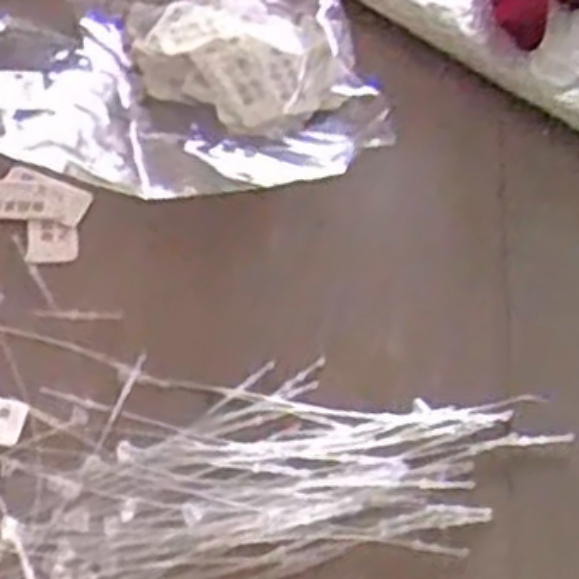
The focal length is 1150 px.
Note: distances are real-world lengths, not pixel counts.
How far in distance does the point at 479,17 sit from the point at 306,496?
0.562 feet

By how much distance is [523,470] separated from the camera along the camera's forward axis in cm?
29.4

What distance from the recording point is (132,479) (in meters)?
0.275

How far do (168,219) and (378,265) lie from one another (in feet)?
0.189

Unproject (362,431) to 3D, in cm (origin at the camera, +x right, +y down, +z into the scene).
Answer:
(1.8, 3.5, 28.9)

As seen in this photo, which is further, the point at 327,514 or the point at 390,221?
the point at 390,221

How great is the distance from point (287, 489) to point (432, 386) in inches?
1.90

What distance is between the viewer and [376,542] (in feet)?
0.904

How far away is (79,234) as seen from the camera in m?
0.310

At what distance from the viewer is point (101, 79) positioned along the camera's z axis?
0.334 meters

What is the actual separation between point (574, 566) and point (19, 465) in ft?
0.448

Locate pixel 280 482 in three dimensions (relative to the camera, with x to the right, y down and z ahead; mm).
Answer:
(-2, 46, 277)

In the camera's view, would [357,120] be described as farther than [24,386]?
Yes

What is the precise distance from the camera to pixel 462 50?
1.200 feet

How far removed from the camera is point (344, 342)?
0.304 meters

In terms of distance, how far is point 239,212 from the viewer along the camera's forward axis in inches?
12.36

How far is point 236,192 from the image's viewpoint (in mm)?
315

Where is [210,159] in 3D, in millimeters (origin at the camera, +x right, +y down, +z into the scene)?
(-22, -36, 324)

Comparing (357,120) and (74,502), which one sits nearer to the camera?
(74,502)

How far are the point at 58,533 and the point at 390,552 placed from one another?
79 mm

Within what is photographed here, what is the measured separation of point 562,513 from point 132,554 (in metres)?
0.108
